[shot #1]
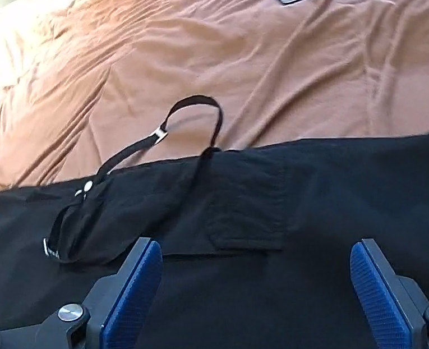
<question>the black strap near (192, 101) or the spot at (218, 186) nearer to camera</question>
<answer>the spot at (218, 186)</answer>
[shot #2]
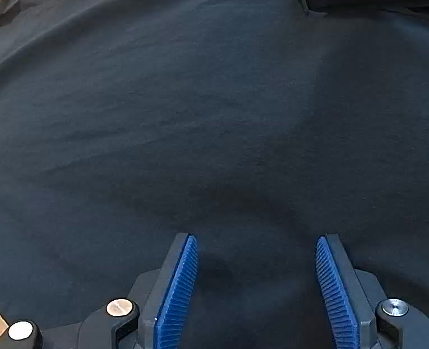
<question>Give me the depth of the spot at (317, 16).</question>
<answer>14.6 centimetres</answer>
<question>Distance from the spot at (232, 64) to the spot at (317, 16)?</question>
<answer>4.5 centimetres</answer>
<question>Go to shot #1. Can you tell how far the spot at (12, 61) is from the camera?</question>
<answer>94.5 centimetres</answer>
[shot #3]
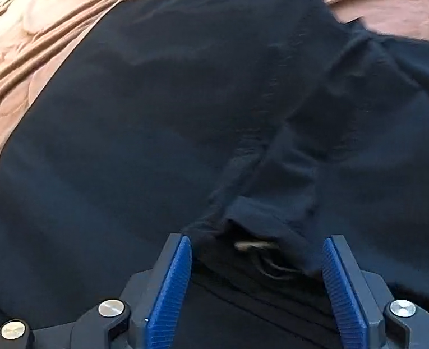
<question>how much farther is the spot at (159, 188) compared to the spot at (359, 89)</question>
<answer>3.5 centimetres</answer>
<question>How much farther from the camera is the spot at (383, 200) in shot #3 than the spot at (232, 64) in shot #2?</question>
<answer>2.5 centimetres</answer>
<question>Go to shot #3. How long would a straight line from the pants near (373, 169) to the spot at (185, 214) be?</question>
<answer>11.5 centimetres</answer>
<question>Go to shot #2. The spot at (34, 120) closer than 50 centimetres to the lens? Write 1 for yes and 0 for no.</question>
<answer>1</answer>
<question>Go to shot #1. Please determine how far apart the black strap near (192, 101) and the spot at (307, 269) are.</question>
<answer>28.5 centimetres</answer>
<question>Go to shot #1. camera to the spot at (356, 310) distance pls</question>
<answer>22.0 centimetres</answer>
